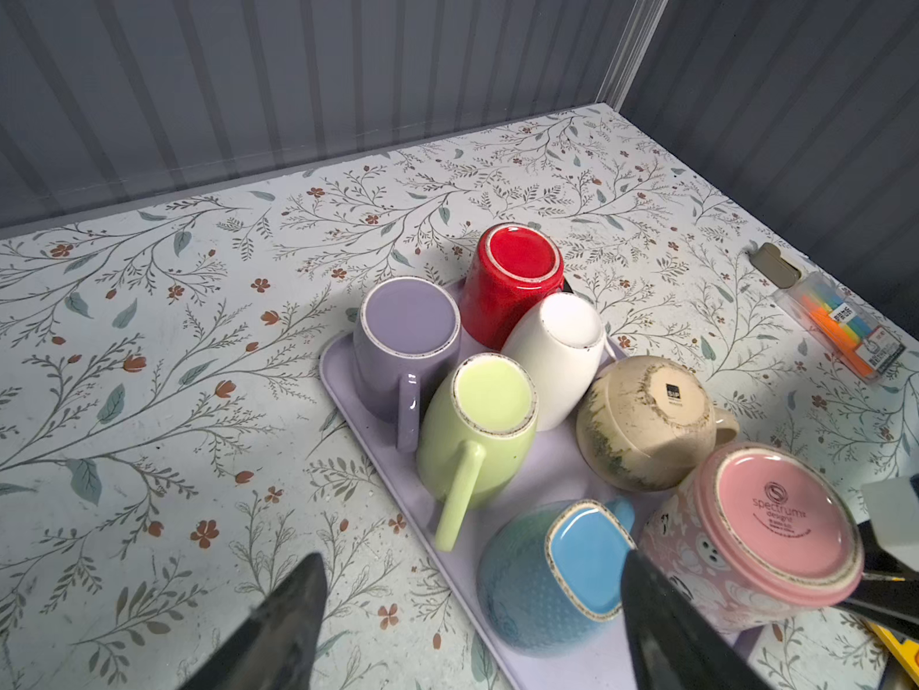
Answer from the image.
[request] If the pink patterned mug gets towed away from the middle of the image, which side goes last, right or left?
[reply] left
[request] Someone sees this photo directly on a screen. Which half, right or left, should they look at to find the pink patterned mug?
[reply] right
